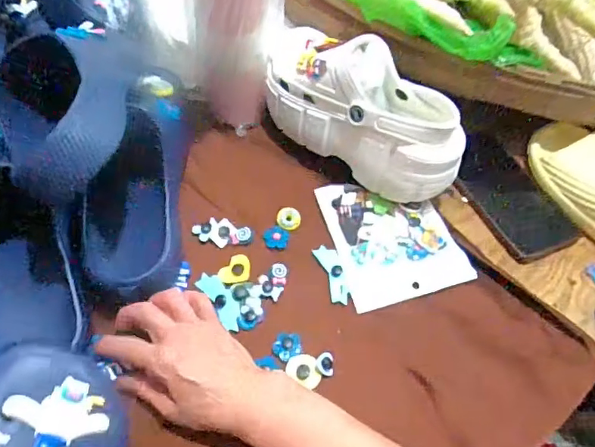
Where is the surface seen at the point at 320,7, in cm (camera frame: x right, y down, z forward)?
(2.5, -23.6, 54.5)

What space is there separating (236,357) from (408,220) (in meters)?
0.213

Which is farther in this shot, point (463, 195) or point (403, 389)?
point (463, 195)

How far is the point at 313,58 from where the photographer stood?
1.631 ft

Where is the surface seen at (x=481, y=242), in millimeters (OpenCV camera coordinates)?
(186, 20, 503)

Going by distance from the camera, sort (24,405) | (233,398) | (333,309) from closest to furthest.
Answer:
(24,405), (233,398), (333,309)

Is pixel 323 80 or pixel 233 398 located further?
pixel 323 80

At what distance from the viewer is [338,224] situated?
0.500 meters

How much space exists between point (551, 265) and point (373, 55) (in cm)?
26.7

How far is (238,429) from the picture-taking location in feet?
1.158

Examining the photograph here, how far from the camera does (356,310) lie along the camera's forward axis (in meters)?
0.456

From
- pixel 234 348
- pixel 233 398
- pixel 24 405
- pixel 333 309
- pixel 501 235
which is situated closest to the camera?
pixel 24 405

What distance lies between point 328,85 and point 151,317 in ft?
0.884

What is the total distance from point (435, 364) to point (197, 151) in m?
0.330

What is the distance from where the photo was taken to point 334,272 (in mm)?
473

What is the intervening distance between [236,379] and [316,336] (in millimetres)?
95

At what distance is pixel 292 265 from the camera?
0.476m

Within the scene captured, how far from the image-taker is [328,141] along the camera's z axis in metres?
0.515

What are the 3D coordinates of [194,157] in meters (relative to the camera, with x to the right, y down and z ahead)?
(-0.112, -0.073, 0.545)

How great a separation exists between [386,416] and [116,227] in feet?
0.922

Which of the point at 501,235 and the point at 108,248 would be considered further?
the point at 501,235

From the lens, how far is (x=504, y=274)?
0.472 m

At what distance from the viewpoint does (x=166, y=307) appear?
16.16 inches
